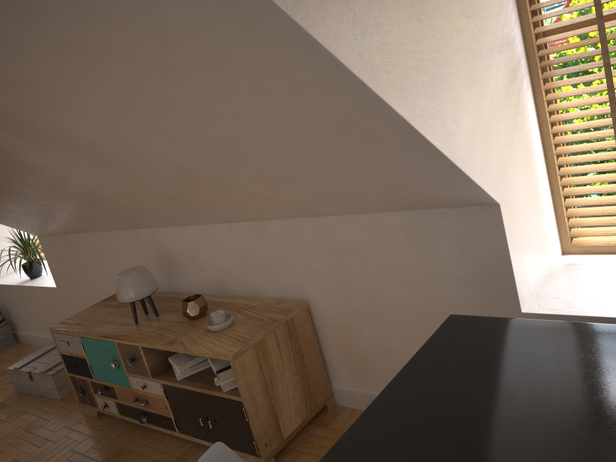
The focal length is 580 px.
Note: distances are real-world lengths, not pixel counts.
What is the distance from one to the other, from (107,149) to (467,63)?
4.93 feet

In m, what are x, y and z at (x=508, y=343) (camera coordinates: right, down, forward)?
(0.54, 0.30, 1.59)

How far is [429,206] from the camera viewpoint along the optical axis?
241cm

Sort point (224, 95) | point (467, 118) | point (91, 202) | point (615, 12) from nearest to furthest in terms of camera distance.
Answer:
point (224, 95), point (467, 118), point (615, 12), point (91, 202)

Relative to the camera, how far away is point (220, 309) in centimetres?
327

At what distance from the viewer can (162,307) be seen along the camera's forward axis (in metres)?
3.58

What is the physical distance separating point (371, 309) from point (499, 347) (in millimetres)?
1283

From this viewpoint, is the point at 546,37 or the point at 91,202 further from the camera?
the point at 91,202

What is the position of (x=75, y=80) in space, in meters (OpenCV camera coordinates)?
(-0.76, -0.49, 1.87)

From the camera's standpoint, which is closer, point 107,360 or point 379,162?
point 379,162

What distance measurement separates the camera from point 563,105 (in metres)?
2.51

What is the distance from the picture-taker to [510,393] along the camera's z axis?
138 cm

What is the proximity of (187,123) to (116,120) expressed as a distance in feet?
0.99

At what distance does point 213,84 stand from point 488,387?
1.13m

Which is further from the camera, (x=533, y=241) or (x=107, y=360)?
(x=107, y=360)

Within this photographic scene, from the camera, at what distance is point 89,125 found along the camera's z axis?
2.22m

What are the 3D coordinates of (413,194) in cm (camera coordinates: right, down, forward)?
(42, -15, 231)

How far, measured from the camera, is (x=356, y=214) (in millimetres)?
2685

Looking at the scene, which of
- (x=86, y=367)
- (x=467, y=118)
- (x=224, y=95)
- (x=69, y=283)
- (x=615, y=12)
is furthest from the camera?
(x=69, y=283)

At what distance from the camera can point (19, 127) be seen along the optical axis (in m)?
2.39

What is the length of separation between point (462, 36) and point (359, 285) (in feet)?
4.16

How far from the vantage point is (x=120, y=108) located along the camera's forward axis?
2.02m

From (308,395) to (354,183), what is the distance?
50.7 inches
